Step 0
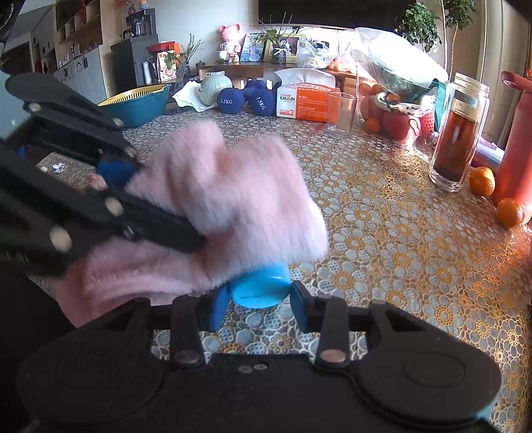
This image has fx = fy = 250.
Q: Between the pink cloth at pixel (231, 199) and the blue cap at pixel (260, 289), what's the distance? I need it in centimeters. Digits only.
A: 6.8
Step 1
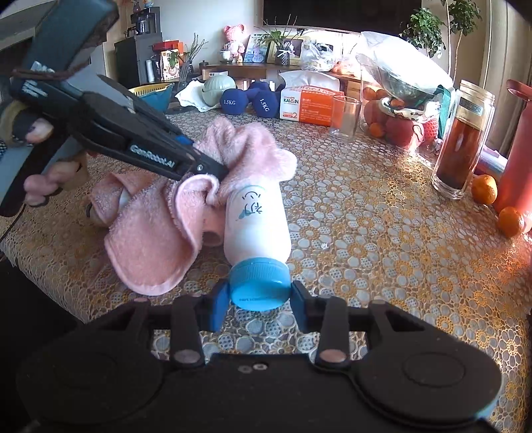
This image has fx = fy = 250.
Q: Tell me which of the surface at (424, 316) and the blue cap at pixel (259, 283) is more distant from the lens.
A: surface at (424, 316)
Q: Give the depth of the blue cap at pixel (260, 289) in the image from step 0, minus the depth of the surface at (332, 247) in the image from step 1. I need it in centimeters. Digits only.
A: -8.8
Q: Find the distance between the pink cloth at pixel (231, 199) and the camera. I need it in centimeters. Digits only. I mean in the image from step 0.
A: 8.4
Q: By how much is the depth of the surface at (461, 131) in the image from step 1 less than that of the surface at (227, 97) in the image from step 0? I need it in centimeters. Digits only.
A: 25.5
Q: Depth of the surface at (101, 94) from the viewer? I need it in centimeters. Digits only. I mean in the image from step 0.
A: 234.3
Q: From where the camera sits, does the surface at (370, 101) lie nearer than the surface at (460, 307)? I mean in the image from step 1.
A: no
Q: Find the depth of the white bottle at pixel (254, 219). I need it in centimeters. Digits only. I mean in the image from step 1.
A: 15.9
